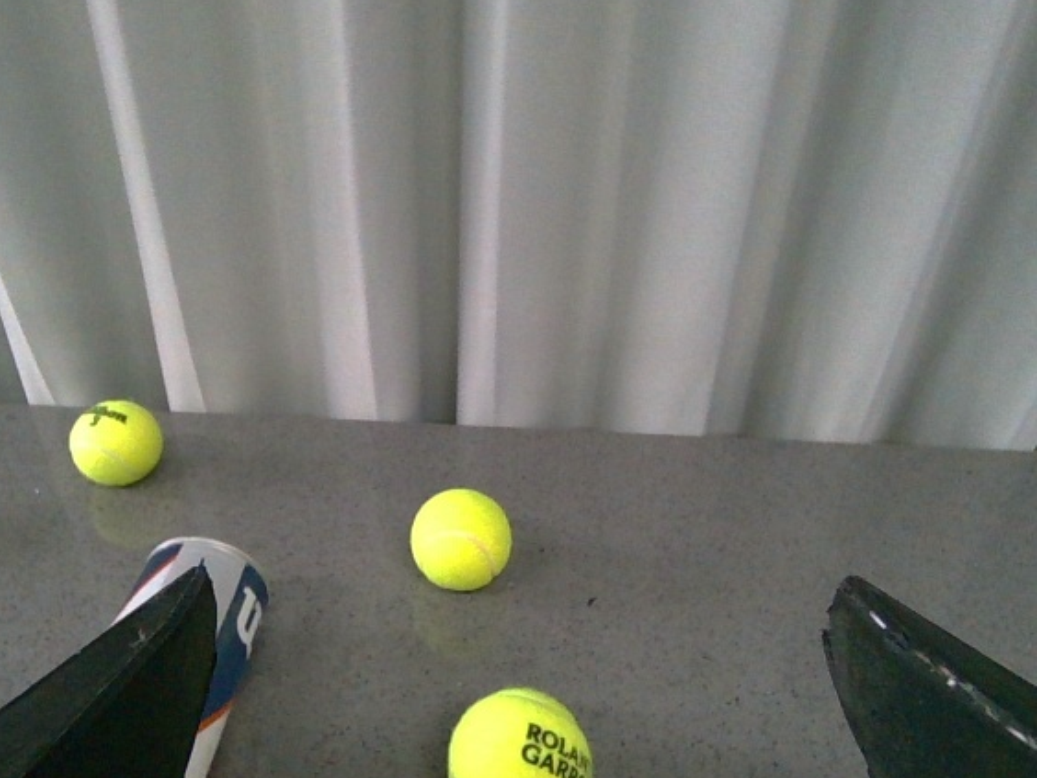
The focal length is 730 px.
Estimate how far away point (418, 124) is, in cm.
57.9
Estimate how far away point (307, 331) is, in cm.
69.1
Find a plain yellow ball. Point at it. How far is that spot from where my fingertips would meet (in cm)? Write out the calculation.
Where the fingertips would meet: at (506, 592), depth ≈ 10.0 cm
Plain yellow ball: at (114, 438), depth ≈ 56.7 cm
Forward = object depth − fingertip depth = 56.7 − 10.0 = 46.7 cm
Right of the fingertips ≈ -26.8 cm
Down from the fingertips ≈ -1.4 cm
Total distance = √(forward² + right² + down²) = √(46.7² + (-26.8)² + (-1.4)²) = 53.9 cm
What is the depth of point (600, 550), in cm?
53.8
